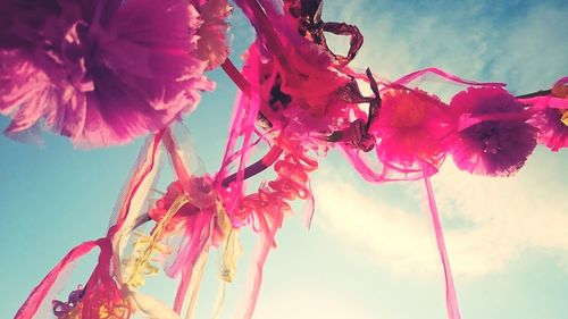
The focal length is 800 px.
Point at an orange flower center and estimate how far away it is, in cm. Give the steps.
Position in the image: (408, 111)
Opposite edges: (394, 126), (420, 100)
Span in pixels = sqrt((420 - 394)**2 + (126 - 100)**2) = 37 px
Physical span ~ 3.7 cm
Distance from the camera = focal length * physical span / span in pixels = 800 * 3.7 / 37 = 80.0 cm
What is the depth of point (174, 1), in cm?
64.3
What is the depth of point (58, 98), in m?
0.618
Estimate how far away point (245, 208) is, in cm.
78.9
